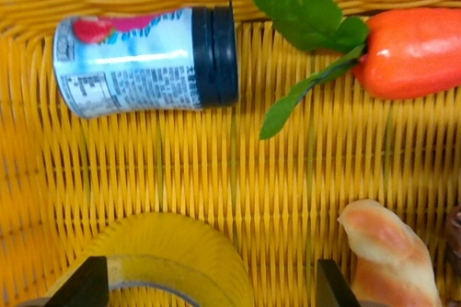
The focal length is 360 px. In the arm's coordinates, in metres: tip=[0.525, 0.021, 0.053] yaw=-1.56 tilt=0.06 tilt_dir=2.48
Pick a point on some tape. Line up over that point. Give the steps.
Tape: at (167, 251)
Where the gripper would land: (223, 223)
Gap right in the image: about -0.024 m
Gap up in the image: about 0.001 m
Image right, in the arm's axes = (cos(yaw), sin(yaw)) = (cos(-1.56), sin(-1.56)) = (0.011, -1.000)
Image up, in the arm's axes = (-sin(yaw), cos(yaw)) = (1.000, 0.011)
Move = gap right * image right + gap up * image up = -0.024 * (0.011, -1.000) + 0.001 * (1.000, 0.011) = (0.001, 0.024) m
Target = tip + move = (0.525, 0.021) + (0.001, 0.024) = (0.526, 0.045) m
Length of the move = sqrt(0.001^2 + 0.024^2) = 0.024 m
Lined up to begin with (within 0.02 m)? 0.024 >= 0.02, so no
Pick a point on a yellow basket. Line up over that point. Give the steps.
Yellow basket: at (37, 177)
Where the gripper would land: (223, 223)
Gap right in the image: about -0.111 m
Gap up in the image: about 0.028 m
Image right, in the arm's axes = (cos(yaw), sin(yaw)) = (cos(-1.56), sin(-1.56)) = (0.011, -1.000)
Image up, in the arm's axes = (-sin(yaw), cos(yaw)) = (1.000, 0.011)
Move = gap right * image right + gap up * image up = -0.111 * (0.011, -1.000) + 0.028 * (1.000, 0.011) = (0.027, 0.111) m
Target = tip + move = (0.525, 0.021) + (0.027, 0.111) = (0.552, 0.132) m
Length of the move = sqrt(0.027^2 + 0.111^2) = 0.114 m
Lined up to begin with (within 0.02 m)? 0.114 >= 0.02, so no
